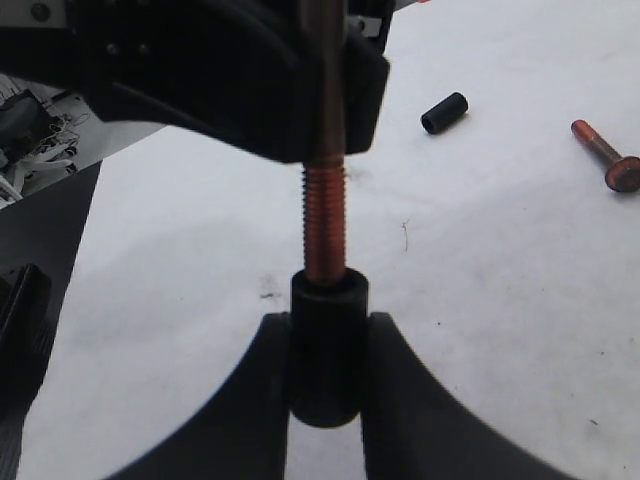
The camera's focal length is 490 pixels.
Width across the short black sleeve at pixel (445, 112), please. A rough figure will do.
~2 centimeters

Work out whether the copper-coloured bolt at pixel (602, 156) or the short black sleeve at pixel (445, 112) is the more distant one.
the short black sleeve

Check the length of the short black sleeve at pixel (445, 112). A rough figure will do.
~4 centimeters

